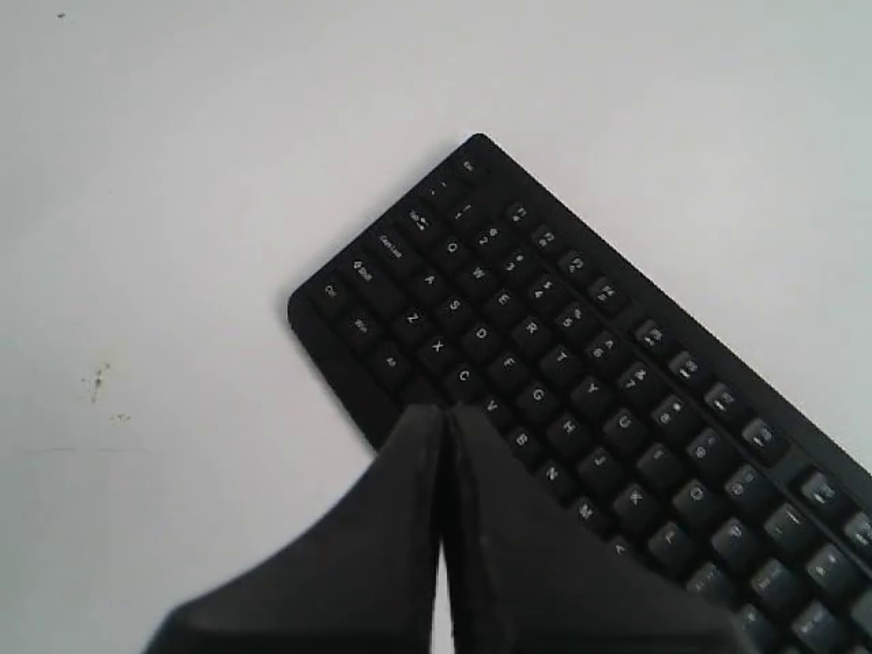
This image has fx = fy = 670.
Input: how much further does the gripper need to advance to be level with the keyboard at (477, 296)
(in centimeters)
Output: 19.9 centimeters
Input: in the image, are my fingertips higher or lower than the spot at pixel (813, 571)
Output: higher
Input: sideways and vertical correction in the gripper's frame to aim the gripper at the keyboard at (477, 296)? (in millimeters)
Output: right: 21 millimeters and down: 36 millimeters
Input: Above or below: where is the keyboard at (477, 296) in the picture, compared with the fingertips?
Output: above
